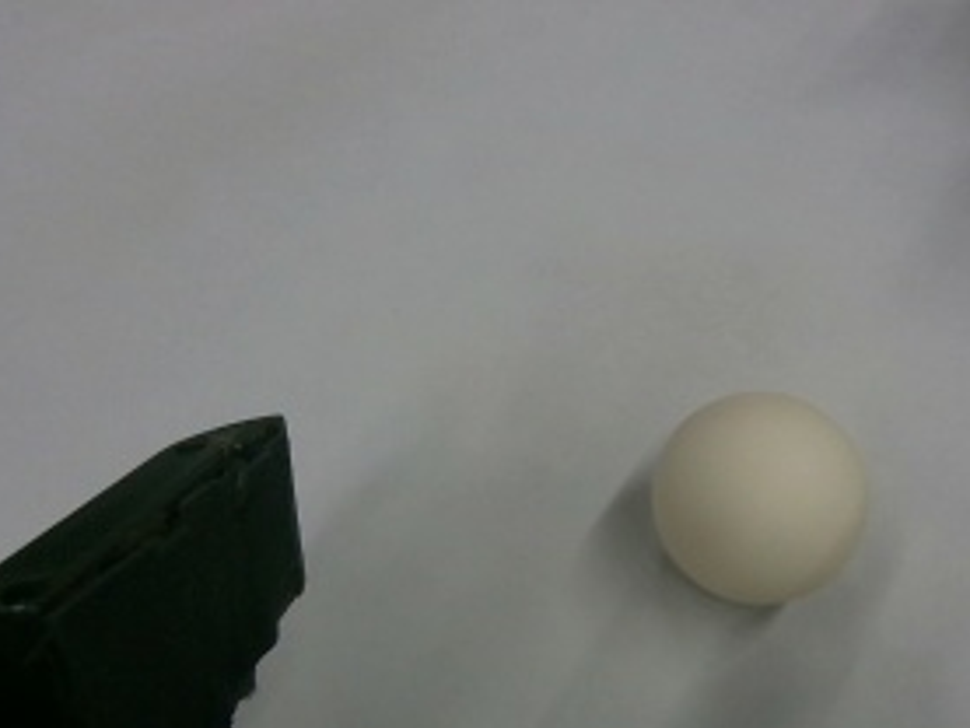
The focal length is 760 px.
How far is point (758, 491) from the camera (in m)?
0.129
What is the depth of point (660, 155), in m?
0.232
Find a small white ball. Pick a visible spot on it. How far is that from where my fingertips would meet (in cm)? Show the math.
Where the fingertips would meet: at (663, 470), depth ≈ 11.4 cm
Small white ball: at (761, 477), depth ≈ 12.9 cm
Ahead = object depth - fingertip depth = 12.9 - 11.4 = 1.5 cm
Right of the fingertips ≈ 1.8 cm
Down from the fingertips ≈ 0.2 cm
Straight-line distance = sqrt(ahead^2 + right^2 + down^2) = sqrt(1.5^2 + 1.8^2 + 0.2^2) = 2.4 cm
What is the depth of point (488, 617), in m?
0.152
